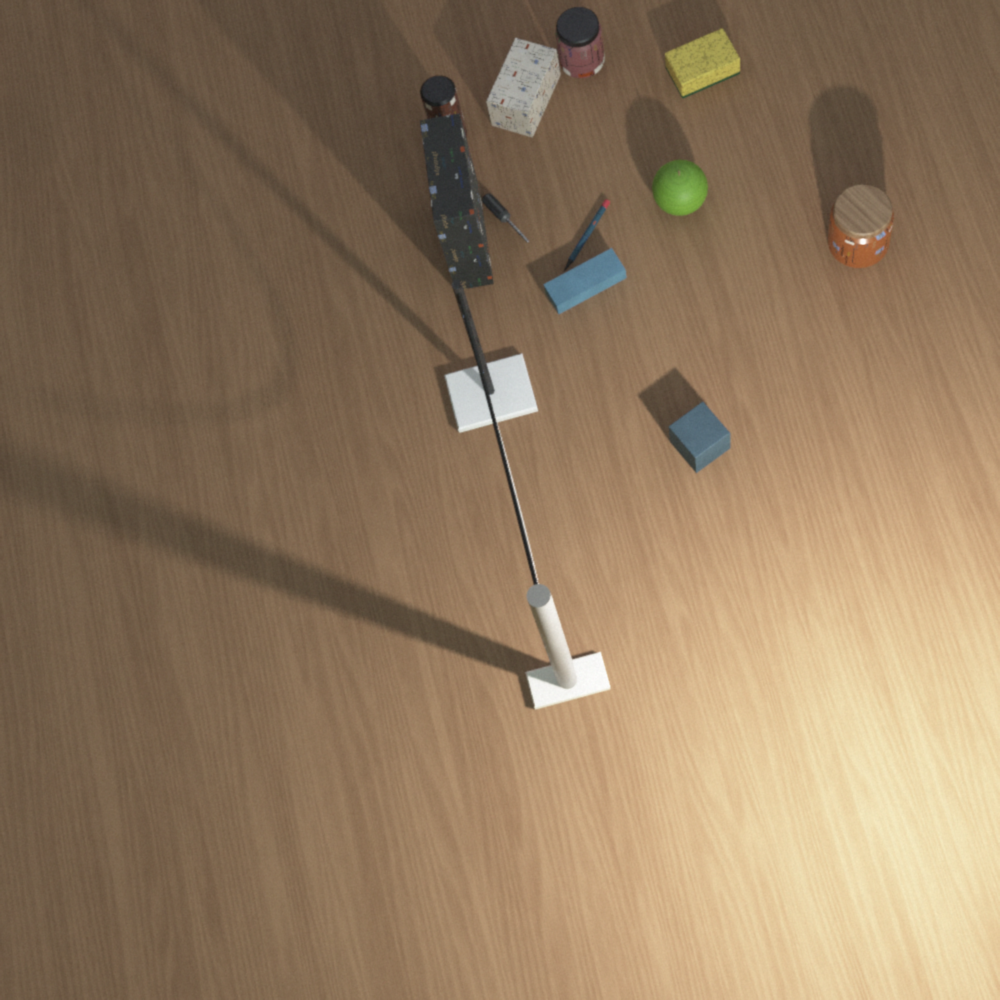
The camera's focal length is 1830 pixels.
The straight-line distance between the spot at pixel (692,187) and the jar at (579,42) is 1 ft.
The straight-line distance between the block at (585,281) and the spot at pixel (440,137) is 1 ft.
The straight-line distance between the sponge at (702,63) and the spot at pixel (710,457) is 2 ft.
